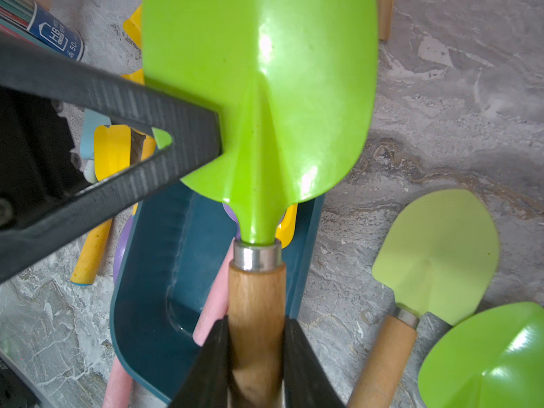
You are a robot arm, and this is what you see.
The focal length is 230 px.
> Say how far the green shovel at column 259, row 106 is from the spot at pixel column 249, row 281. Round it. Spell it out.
six centimetres
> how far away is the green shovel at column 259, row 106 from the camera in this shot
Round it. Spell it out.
eight centimetres
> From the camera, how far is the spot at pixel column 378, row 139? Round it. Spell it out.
twenty-two centimetres
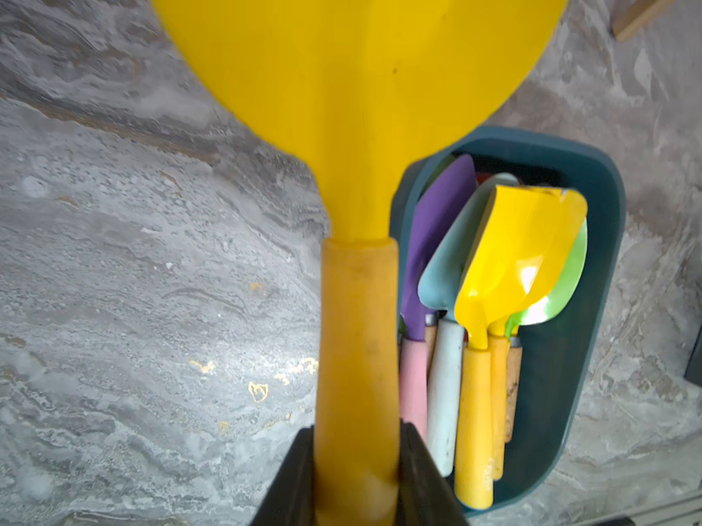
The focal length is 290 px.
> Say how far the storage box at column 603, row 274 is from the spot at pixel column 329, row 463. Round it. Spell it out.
twenty-two centimetres
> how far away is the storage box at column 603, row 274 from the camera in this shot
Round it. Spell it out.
twenty centimetres
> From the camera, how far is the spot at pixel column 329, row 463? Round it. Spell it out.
seven centimetres
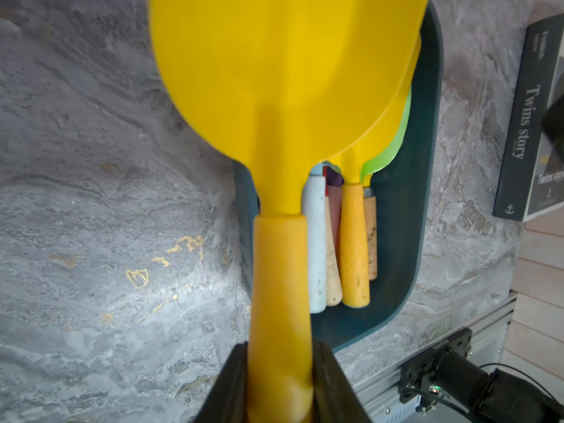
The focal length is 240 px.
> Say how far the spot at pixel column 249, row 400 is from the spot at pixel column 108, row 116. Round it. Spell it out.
sixteen centimetres
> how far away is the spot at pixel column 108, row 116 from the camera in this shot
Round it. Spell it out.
fourteen centimetres
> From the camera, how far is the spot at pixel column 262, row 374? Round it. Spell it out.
seven centimetres
